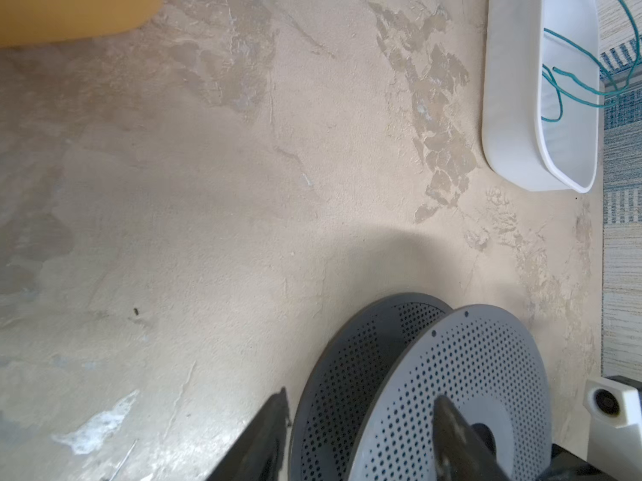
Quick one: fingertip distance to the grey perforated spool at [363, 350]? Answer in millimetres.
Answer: about 124 millimetres
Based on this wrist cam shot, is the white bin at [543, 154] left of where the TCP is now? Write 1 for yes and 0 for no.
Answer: 0
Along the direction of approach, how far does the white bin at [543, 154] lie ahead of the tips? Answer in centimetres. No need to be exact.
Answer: about 21 centimetres
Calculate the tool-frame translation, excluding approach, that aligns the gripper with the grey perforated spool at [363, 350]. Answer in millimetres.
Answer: right: 5 millimetres; down: 73 millimetres
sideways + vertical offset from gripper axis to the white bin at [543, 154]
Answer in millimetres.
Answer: right: 173 millimetres; up: 42 millimetres
